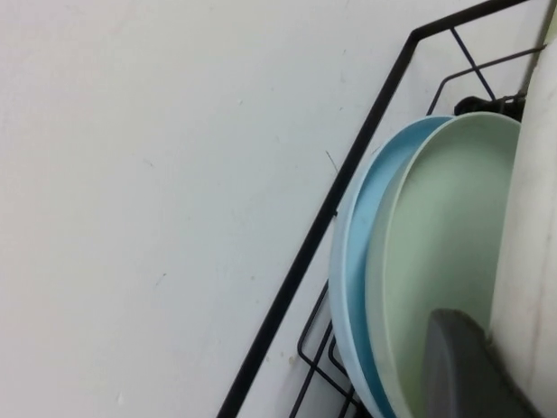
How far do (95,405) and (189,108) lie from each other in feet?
0.647

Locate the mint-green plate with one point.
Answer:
(443,244)

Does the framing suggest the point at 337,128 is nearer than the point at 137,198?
No

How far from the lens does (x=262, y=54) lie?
38.4cm

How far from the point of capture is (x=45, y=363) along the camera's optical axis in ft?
1.054

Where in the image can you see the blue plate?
(351, 262)

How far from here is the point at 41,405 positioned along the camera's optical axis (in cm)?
31.8

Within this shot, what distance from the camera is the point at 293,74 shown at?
0.399m

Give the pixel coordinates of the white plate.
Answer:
[544, 217]

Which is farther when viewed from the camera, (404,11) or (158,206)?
(404,11)

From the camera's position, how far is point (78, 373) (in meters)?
0.333

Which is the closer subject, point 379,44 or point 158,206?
point 158,206

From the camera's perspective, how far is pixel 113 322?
1.135 feet

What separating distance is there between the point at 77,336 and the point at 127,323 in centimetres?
3.2

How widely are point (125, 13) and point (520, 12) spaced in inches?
16.33

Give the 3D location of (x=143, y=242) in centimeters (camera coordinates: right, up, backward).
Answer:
(-8.6, -2.1, -34.9)

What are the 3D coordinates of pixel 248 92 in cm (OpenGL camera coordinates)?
(-2.1, 8.0, -37.7)

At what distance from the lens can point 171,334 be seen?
14.49 inches

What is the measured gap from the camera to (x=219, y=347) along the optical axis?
0.388 m

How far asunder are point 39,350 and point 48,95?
0.148 meters
